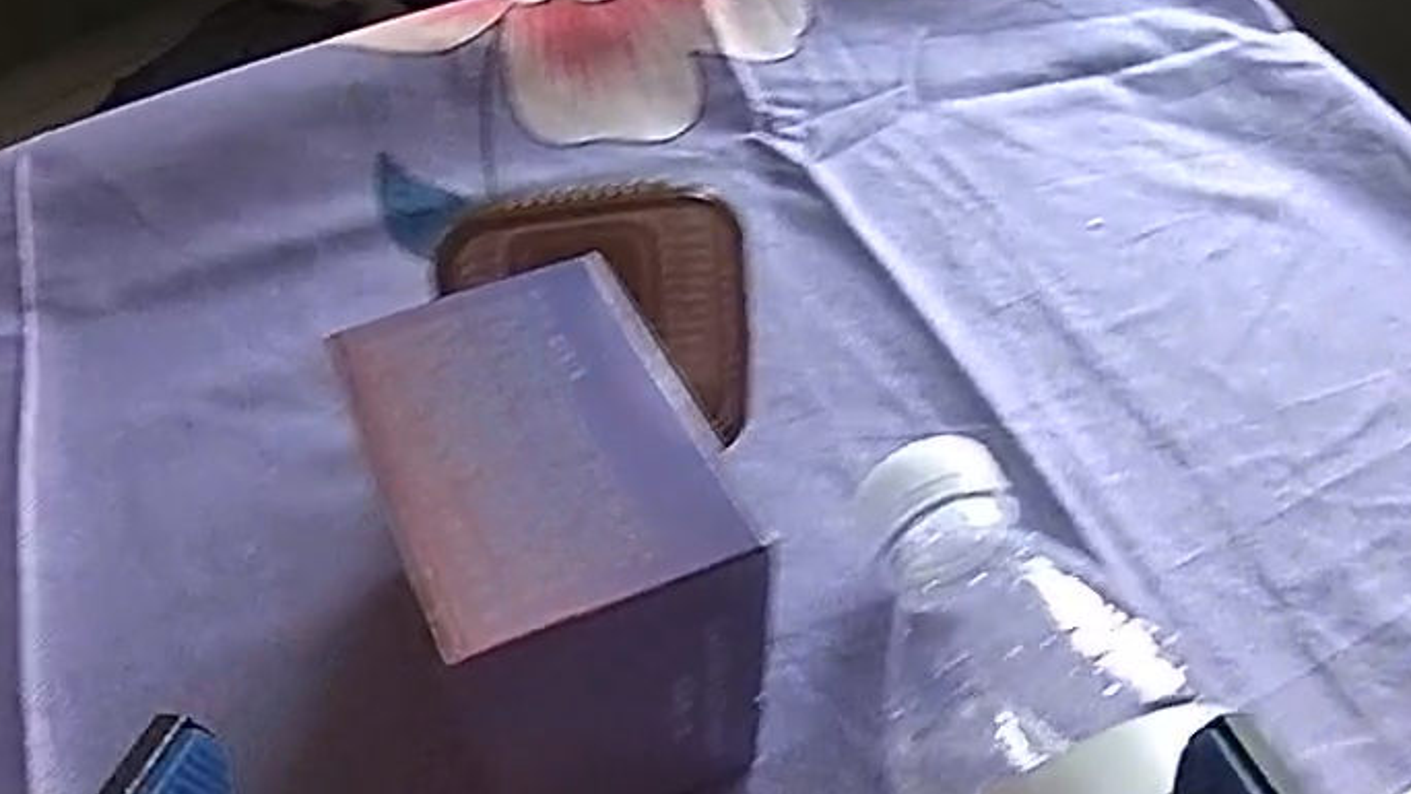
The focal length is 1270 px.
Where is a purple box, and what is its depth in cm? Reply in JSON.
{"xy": [578, 539], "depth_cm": 19.6}
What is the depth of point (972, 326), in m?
0.342
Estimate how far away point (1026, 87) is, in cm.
42.4
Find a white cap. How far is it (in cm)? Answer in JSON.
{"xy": [943, 465], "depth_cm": 26.3}
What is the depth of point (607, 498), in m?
0.201
